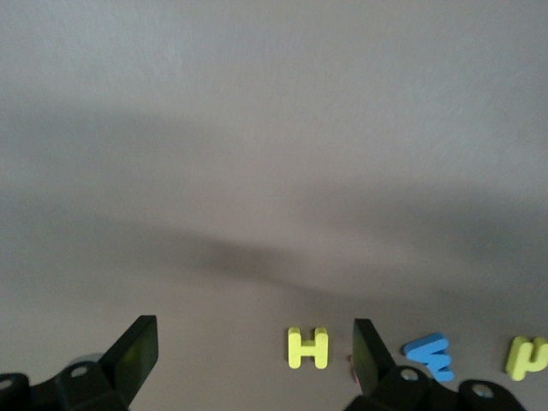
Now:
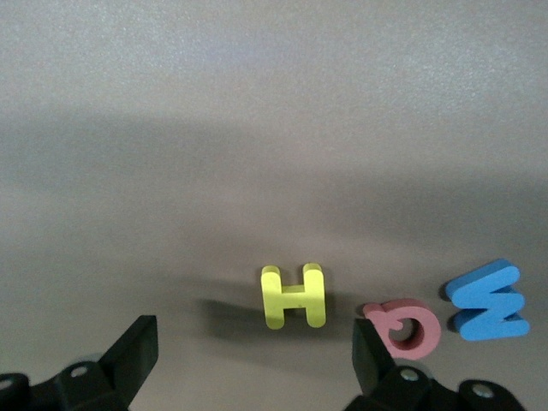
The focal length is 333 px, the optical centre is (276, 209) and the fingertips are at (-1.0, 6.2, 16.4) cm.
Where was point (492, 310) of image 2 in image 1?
[431, 364]
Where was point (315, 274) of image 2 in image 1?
[323, 336]
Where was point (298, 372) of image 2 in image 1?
[306, 396]
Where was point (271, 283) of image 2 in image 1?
[294, 340]
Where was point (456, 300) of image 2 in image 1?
[410, 356]
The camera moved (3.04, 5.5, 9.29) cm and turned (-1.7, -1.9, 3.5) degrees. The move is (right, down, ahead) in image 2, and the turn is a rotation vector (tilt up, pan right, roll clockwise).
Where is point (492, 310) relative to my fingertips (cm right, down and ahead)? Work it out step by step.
In image 1: (431, 364)
Lens distortion: small
Corrected for the turn = (431, 364) rotated by (1.7, 1.9, -3.5) degrees = (452, 345)
Disparity in x = 452 − 492 = -40 px
Pixels from centre = 452 − 276 = 176 px
Depth = (focal length × move right − pixels from centre × move ahead) / disparity = (333 × 3.04 − 176 × 9.29) / (-40) = (1012.32 − 1635.04) / (-40) = -622.72 / (-40) = 15.6 cm
Right of the camera ≈ 10.3 cm
Down from the camera ≈ 4.8 cm
Offset = (right, down, depth) − fingertips = (10.3, 4.8, 15.6) − (-1.0, 6.2, 16.4) = (11.3, -1.4, -0.8) cm
Between the fingers? no
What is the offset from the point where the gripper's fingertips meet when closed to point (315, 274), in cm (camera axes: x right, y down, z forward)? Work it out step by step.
In image 1: (323, 336)
Lens distortion: small
Corrected for the turn = (323, 336) rotated by (1.7, 1.9, -3.5) degrees = (341, 322)
Disparity in y = 322 − 274 = 48 px
Pixels from centre = 322 − 209 = 113 px
Depth = (focal length × move down − pixels from centre × move ahead) / disparity = (333 × 5.5 − 113 × 9.29) / 48 = (1831.5 − 1049.77) / 48 = 781.73 / 48 = 16.3 cm
Right of the camera = (x − centre x) × depth / focal length = (315 − 276) × 16.3 / 333 = 1.9 cm
Down from the camera = (y − centre y) × depth / focal length = (274 − 209) × 16.3 / 333 = 3.2 cm
Offset = (right, down, depth) − fingertips = (1.9, 3.2, 16.3) − (-1.0, 6.2, 16.4) = (2.9, -3.0, -0.1) cm
Between the fingers? no
